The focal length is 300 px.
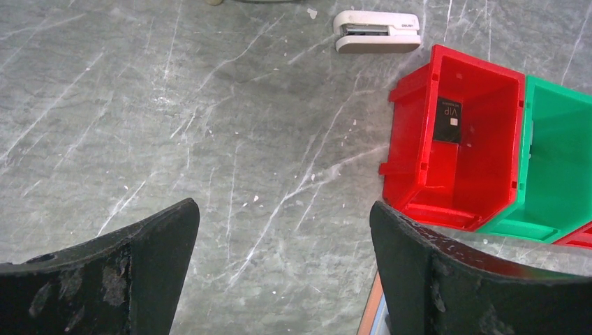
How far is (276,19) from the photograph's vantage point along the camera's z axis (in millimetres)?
337

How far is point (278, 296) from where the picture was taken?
1.055ft

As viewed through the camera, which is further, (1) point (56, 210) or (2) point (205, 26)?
(2) point (205, 26)

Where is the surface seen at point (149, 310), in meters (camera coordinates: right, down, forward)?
(-0.048, 0.047, 0.099)

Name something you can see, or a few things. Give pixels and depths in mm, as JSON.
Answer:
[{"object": "small grey-white block", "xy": [377, 31], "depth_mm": 341}, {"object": "black card", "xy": [450, 118], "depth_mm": 383}]

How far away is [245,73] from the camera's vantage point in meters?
0.325

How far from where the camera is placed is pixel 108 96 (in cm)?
28.9

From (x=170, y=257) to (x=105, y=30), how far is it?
0.281 metres

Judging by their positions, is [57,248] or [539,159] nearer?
[57,248]

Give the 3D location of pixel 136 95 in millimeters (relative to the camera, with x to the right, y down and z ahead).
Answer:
(-157, -73, 296)

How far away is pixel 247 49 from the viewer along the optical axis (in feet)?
1.072

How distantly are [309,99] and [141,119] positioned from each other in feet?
0.581

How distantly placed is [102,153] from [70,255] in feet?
0.805

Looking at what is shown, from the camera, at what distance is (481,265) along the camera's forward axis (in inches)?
2.83

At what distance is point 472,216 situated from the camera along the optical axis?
13.20 inches

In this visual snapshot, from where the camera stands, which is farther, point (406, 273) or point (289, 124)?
point (289, 124)

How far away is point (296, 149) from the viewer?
33.5cm

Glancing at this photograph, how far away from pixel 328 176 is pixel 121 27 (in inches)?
10.31
